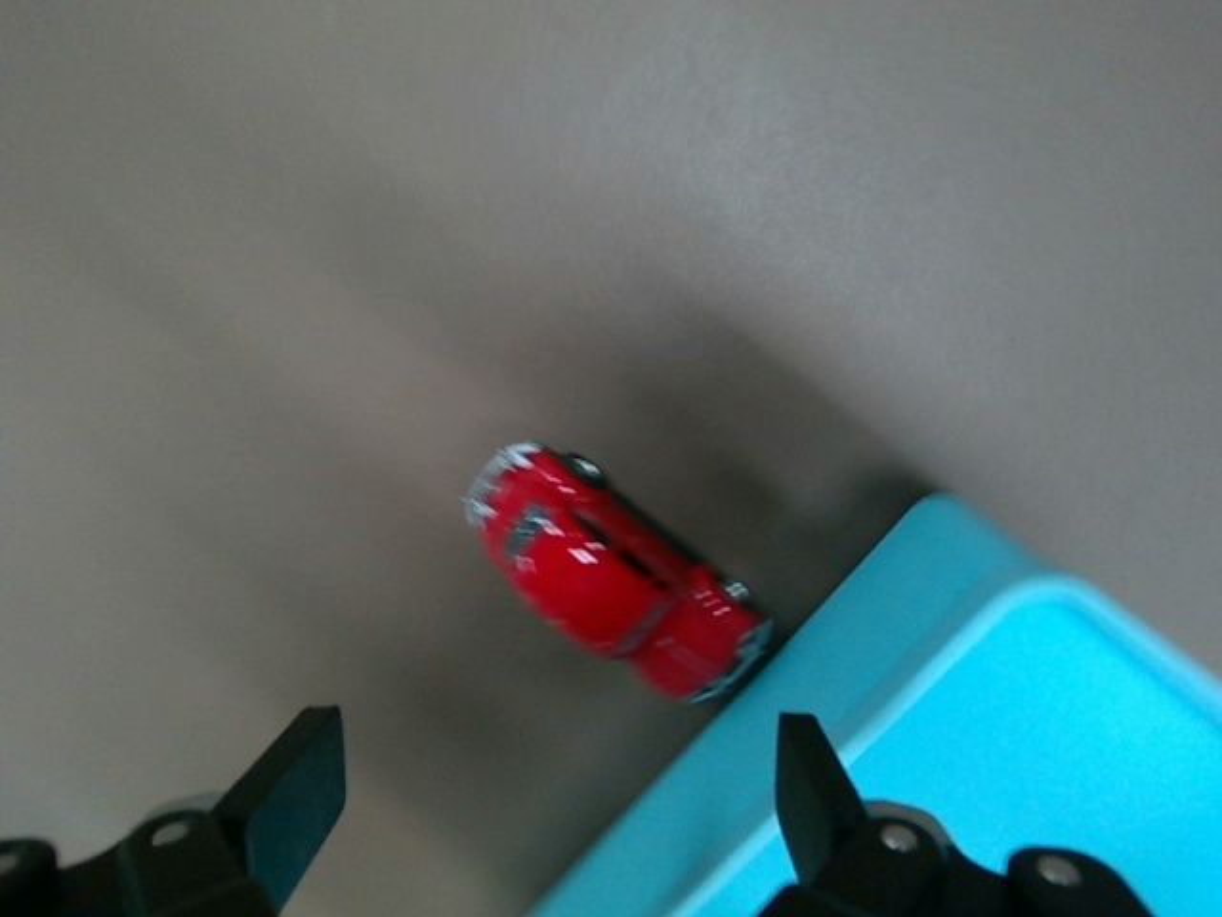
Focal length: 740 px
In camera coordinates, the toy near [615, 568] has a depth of 24 cm.
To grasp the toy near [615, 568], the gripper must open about 5 cm.
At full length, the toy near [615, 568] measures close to 12 cm.
